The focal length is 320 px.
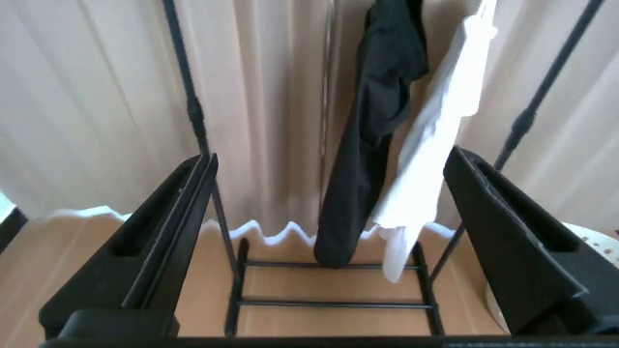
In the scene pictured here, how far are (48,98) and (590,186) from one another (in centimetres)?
186.9

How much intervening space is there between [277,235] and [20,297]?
3.280ft

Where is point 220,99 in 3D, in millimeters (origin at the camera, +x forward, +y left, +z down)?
(967, 270, -229)

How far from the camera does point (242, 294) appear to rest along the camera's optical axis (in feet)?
4.062

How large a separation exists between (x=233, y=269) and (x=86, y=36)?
94.2 cm

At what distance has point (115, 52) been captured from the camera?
90.7cm

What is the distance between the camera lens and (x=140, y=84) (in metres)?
0.976

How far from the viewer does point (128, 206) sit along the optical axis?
4.545 ft

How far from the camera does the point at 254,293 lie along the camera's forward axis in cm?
124.4

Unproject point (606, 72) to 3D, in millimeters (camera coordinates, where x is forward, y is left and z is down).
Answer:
(814, -789, -262)

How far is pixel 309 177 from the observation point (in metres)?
1.155

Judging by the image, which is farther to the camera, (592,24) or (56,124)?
(56,124)

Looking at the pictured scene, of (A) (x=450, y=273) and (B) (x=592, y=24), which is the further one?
(A) (x=450, y=273)

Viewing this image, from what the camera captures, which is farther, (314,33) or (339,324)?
(339,324)

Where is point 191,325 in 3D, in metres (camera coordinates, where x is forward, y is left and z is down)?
(1.144, 0.427, 0.565)

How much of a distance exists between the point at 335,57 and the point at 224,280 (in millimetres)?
963

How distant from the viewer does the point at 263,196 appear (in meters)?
1.257

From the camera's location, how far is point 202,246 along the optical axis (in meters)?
1.379

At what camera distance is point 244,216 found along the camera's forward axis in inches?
54.19

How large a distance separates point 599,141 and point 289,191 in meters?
1.032

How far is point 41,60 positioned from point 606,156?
5.863 ft
